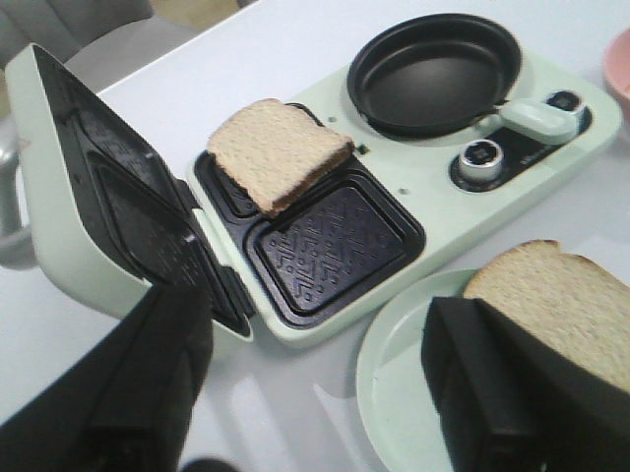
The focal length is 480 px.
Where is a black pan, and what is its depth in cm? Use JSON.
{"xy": [434, 73], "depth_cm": 49.8}
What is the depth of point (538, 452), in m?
0.074
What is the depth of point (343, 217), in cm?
42.2
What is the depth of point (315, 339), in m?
0.375
